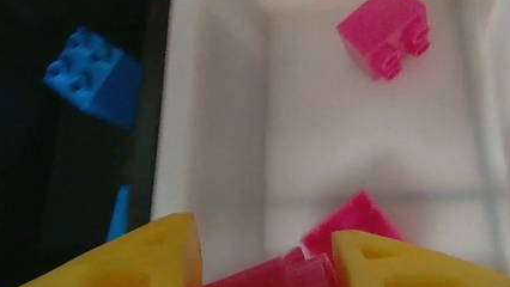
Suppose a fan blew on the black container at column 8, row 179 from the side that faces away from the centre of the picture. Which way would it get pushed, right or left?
Right.
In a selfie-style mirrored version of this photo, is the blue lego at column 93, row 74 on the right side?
Yes.
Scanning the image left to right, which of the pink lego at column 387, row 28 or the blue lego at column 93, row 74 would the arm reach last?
The pink lego.
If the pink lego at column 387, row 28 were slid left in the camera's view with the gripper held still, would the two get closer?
Yes.
